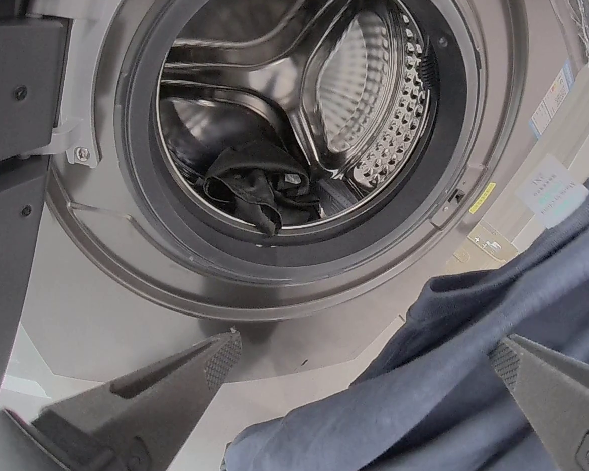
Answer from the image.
> When you look at this photo, can you tell me which of the two, point (214,102) or point (461,140), is positioned farther away from the camera that took it?
Of point (214,102) and point (461,140), the more remote from the camera is point (214,102).
> Tell me the distance between the camera and point (197,67).
Looking through the camera, point (197,67) is about 0.368 m away.
> What's the camera's distance to point (178,197)?
Point (178,197) appears at a camera distance of 0.252 m.
> Along the viewing direction, how far away is point (530,25)?
Point (530,25) appears at a camera distance of 0.132 m.
> What's the distance to point (212,201) from the camera position?
Point (212,201) sits 0.319 m from the camera.
> Between point (212,201) and point (197,67), what's the distance?
In the real scene, point (212,201) and point (197,67) are separated by 0.238 m, point to point.
